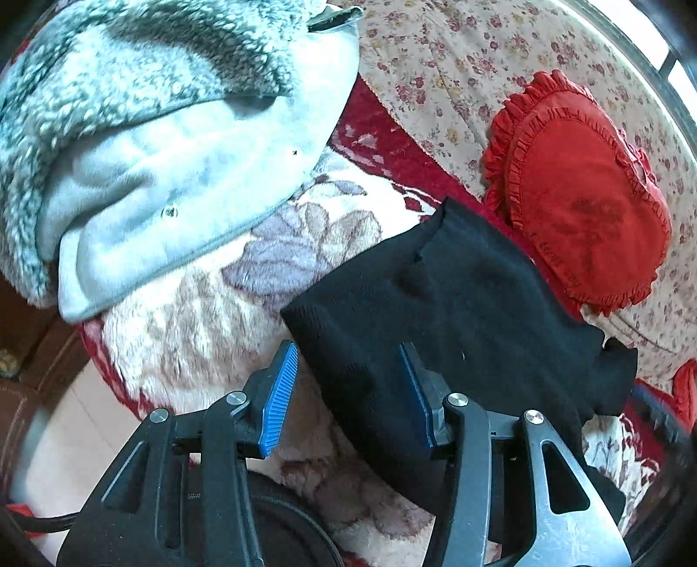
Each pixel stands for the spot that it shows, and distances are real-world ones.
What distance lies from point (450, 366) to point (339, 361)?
0.246 ft

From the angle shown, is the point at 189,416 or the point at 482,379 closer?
the point at 189,416

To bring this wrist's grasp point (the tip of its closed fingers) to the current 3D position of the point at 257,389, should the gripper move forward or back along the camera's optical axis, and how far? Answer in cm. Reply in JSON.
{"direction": "back", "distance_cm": 4.5}

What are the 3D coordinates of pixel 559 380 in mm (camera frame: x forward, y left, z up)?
(162, -180, -80)

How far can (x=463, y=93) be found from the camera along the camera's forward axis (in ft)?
1.180

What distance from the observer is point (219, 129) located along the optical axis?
16.5 cm

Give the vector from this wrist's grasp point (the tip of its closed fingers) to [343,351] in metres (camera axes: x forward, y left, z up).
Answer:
(0.002, 0.001, 0.001)

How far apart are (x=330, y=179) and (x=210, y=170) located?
122 mm

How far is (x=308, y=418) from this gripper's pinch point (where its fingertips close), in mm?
51

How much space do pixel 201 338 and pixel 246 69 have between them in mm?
204

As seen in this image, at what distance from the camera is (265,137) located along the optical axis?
20.6 centimetres

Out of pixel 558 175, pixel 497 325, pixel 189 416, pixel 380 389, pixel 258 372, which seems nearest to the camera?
pixel 189 416

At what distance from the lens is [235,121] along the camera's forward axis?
0.583 ft

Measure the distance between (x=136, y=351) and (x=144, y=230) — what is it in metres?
0.084

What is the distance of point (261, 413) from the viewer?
0.240 feet

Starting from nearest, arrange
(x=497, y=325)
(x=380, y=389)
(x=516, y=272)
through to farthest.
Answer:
(x=380, y=389)
(x=497, y=325)
(x=516, y=272)

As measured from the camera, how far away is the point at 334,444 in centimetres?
14.1

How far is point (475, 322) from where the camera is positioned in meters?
0.177

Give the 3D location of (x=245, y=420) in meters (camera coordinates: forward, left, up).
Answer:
(0.072, 0.031, -0.042)

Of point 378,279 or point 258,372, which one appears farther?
point 378,279

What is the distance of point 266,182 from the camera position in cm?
20.3

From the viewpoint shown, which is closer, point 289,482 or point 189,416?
point 189,416

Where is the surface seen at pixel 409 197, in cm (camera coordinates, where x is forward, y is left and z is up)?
(27.5, -7.0, 9.6)

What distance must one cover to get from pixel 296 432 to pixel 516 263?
24.5cm

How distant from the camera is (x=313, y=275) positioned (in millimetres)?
188

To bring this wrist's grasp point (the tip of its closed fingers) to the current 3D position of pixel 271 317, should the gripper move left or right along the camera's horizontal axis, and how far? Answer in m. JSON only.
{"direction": "left", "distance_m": 0.047}

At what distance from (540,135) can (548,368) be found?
32.0 centimetres
